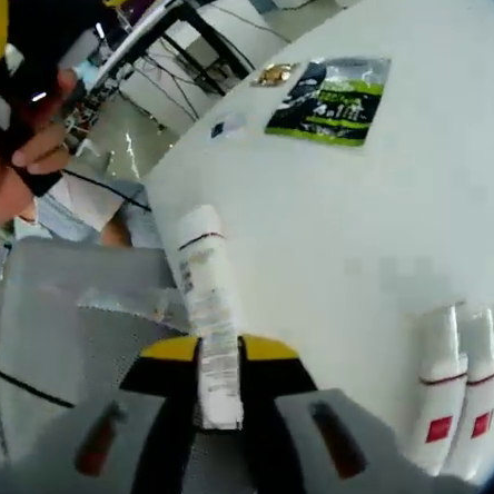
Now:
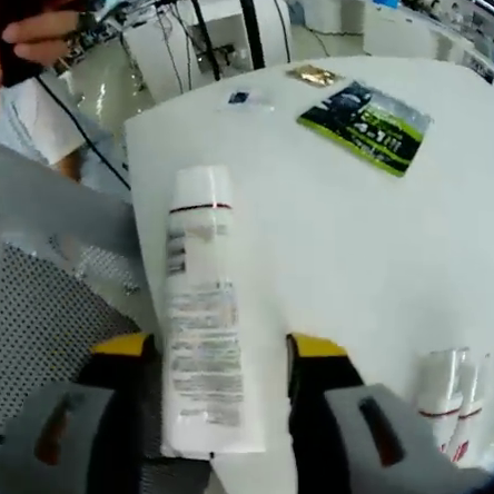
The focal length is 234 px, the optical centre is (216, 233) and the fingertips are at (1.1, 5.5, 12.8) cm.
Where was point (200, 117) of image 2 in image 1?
[192, 160]
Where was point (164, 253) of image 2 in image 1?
[181, 278]
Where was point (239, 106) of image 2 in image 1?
[219, 137]
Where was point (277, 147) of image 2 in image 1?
[252, 165]
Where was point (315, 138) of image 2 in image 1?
[282, 141]
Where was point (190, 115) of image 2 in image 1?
[185, 162]
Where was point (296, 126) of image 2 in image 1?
[265, 137]
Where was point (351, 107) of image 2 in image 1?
[309, 93]
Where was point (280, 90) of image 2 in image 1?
[249, 106]
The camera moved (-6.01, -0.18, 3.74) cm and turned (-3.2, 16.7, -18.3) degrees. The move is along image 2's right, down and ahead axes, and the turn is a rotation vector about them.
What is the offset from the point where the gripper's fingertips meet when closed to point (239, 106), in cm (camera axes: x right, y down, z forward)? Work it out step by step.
Same point in image 1: (219, 137)
Lens distortion: significant, but it mostly cancels in the depth
Corrected for the turn = (219, 137) rotated by (3.2, -16.7, 18.3) degrees = (184, 114)
Parallax in x = 184 − 239 = -55 px
Pixels from centre = 184 − 216 = -32 px
Depth = (focal length × move right − pixels from centre × move ahead) / parallax = (234 × (-6.01) − (-32) × 3.74) / (-55) = (-1406.34 − (-119.68)) / (-55) = -1286.66 / (-55) = 23.4 cm
Right of the camera ≈ 2.6 cm
Down from the camera ≈ -14.2 cm
From the fingertips = (right, down, depth) − fingertips = (2.6, -14.2, 23.4) − (1.1, 5.5, 12.8) = (1.5, -19.7, 10.6) cm
Would closing now pinch that exact spot? no
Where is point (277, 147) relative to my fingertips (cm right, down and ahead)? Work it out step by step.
Same point in image 1: (252, 165)
Lens distortion: small
Corrected for the turn = (252, 165) rotated by (3.2, -16.7, 18.3) degrees = (206, 156)
Parallax in x = 206 − 277 = -71 px
Pixels from centre = 206 − 216 = -10 px
Depth = (focal length × move right − pixels from centre × move ahead) / parallax = (234 × (-6.01) − (-10) × 3.74) / (-71) = (-1406.34 − (-37.4)) / (-71) = -1368.94 / (-71) = 19.3 cm
Right of the camera ≈ 5.4 cm
Down from the camera ≈ -7.6 cm
From the fingertips = (right, down, depth) − fingertips = (5.4, -7.6, 19.3) − (1.1, 5.5, 12.8) = (4.3, -13.1, 6.5) cm
Would closing now pinch that exact spot? no
